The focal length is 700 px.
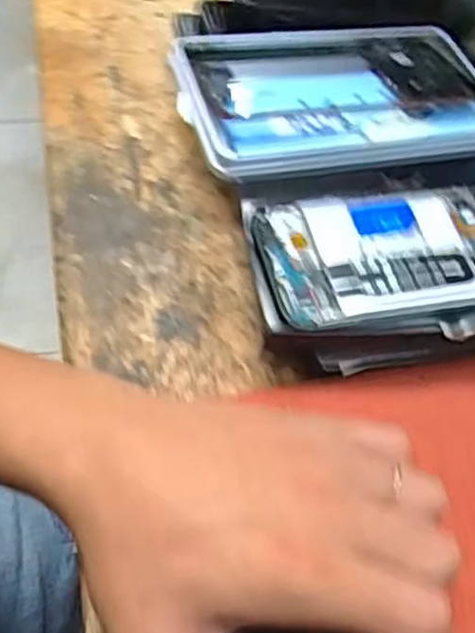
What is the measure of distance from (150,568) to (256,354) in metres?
0.13

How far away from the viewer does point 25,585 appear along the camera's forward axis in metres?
0.46

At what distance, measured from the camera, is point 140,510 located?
233mm

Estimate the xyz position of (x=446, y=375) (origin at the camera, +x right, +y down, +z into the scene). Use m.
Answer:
(0.100, 0.028, 0.329)

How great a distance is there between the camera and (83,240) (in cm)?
36.5

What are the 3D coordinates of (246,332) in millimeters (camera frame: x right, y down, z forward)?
(5, 8, 343)

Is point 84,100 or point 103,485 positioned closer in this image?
point 103,485

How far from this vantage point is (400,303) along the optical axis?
31.6 centimetres

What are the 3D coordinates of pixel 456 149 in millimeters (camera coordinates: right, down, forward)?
(124, -94, 392)

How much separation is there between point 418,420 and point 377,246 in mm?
83

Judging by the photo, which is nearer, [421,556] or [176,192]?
[421,556]

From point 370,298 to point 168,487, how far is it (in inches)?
5.21

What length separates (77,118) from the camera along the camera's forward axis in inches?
16.59

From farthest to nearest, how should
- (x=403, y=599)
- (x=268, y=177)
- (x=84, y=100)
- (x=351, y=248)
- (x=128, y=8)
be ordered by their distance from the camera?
(x=128, y=8)
(x=84, y=100)
(x=268, y=177)
(x=351, y=248)
(x=403, y=599)

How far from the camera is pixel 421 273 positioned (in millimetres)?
324

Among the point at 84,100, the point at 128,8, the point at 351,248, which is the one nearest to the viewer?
the point at 351,248

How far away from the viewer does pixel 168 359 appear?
32.8 centimetres

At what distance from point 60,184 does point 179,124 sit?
0.274 ft

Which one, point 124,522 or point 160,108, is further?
point 160,108

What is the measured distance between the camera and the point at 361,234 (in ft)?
1.10

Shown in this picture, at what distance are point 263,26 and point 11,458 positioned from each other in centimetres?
28.9

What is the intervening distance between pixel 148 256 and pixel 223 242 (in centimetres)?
4.1

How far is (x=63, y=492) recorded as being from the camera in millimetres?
239
